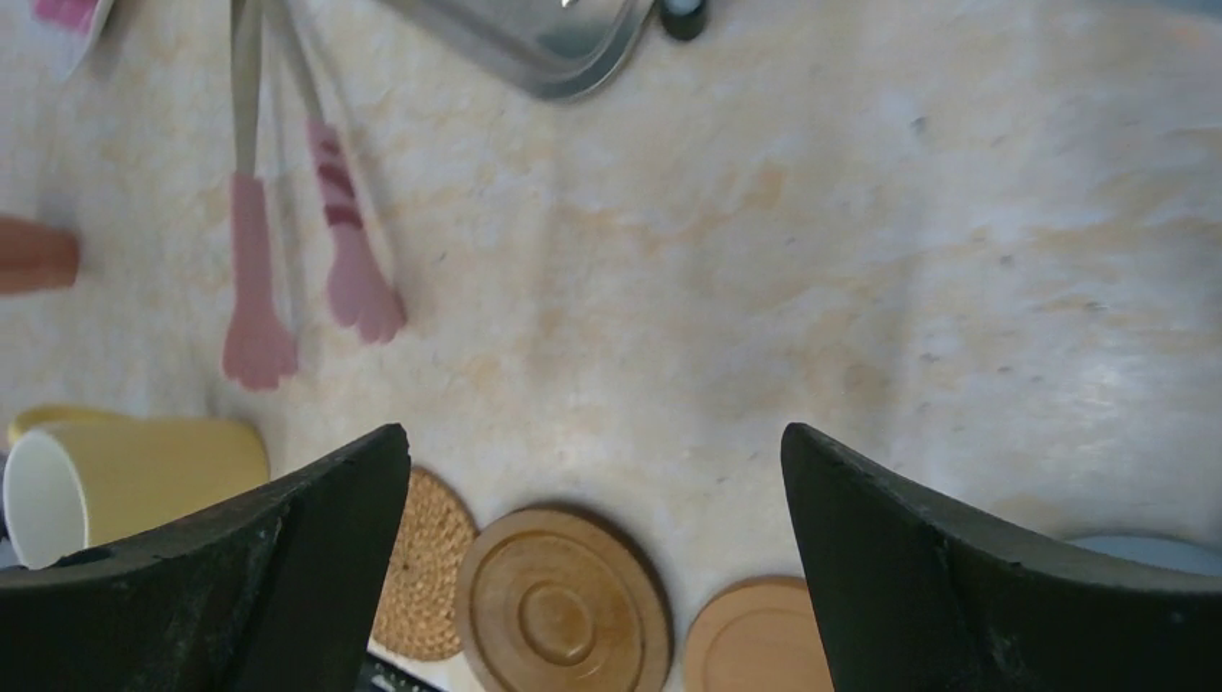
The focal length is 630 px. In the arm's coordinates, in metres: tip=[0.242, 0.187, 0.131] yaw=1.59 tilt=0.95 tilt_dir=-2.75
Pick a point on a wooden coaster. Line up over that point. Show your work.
Wooden coaster: at (562, 606)
Going straight down, the gripper lands at: (732, 399)
Error right in the picture ≈ -0.078 m
Error up in the picture ≈ -0.099 m
Picture right, in the arm's axes = (cos(yaw), sin(yaw)) = (cos(1.59), sin(1.59)) = (-0.019, 1.000)
Picture up, in the arm's axes = (-sin(yaw), cos(yaw)) = (-1.000, -0.019)
Move = error right · picture right + error up · picture up = -0.078 · (-0.019, 1.000) + (-0.099) · (-1.000, -0.019) = (0.100, -0.076) m
Target = tip + move = (0.242, 0.187) + (0.100, -0.076) = (0.342, 0.111) m
Distance to move = √(0.100² + (-0.076)²) = 0.126 m
Already lined up (within 0.02 m)? 0.126 ≥ 0.02, so no
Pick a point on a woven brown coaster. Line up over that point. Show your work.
Woven brown coaster: at (414, 620)
Going straight down, the gripper lands at: (732, 399)
Error right in the picture ≈ -0.174 m
Error up in the picture ≈ -0.127 m
Picture right, in the arm's axes = (cos(yaw), sin(yaw)) = (cos(1.59), sin(1.59)) = (-0.019, 1.000)
Picture up, in the arm's axes = (-sin(yaw), cos(yaw)) = (-1.000, -0.019)
Move = error right · picture right + error up · picture up = -0.174 · (-0.019, 1.000) + (-0.127) · (-1.000, -0.019) = (0.130, -0.172) m
Target = tip + move = (0.242, 0.187) + (0.130, -0.172) = (0.372, 0.015) m
Distance to move = √(0.130² + (-0.172)²) = 0.216 m
Already lined up (within 0.02 m)? 0.216 ≥ 0.02, so no
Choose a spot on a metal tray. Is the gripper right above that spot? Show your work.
Metal tray: at (554, 43)
Going straight down, the gripper lands at: (732, 399)
Error right in the picture ≈ -0.080 m
Error up in the picture ≈ 0.160 m
Picture right, in the arm's axes = (cos(yaw), sin(yaw)) = (cos(1.59), sin(1.59)) = (-0.019, 1.000)
Picture up, in the arm's axes = (-sin(yaw), cos(yaw)) = (-1.000, -0.019)
Move = error right · picture right + error up · picture up = -0.080 · (-0.019, 1.000) + 0.160 · (-1.000, -0.019) = (-0.158, -0.083) m
Target = tip + move = (0.242, 0.187) + (-0.158, -0.083) = (0.084, 0.104) m
Distance to move = √((-0.158)² + (-0.083)²) = 0.178 m
Lined up (within 0.02 m)? 0.178 ≥ 0.02, so no
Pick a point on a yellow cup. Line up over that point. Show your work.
Yellow cup: at (113, 475)
Going straight down, the gripper lands at: (732, 399)
Error right in the picture ≈ -0.286 m
Error up in the picture ≈ -0.043 m
Picture right, in the arm's axes = (cos(yaw), sin(yaw)) = (cos(1.59), sin(1.59)) = (-0.019, 1.000)
Picture up, in the arm's axes = (-sin(yaw), cos(yaw)) = (-1.000, -0.019)
Move = error right · picture right + error up · picture up = -0.286 · (-0.019, 1.000) + (-0.043) · (-1.000, -0.019) = (0.048, -0.285) m
Target = tip + move = (0.242, 0.187) + (0.048, -0.285) = (0.290, -0.098) m
Distance to move = √(0.048² + (-0.285)²) = 0.289 m
Already lined up (within 0.02 m)? 0.289 ≥ 0.02, so no
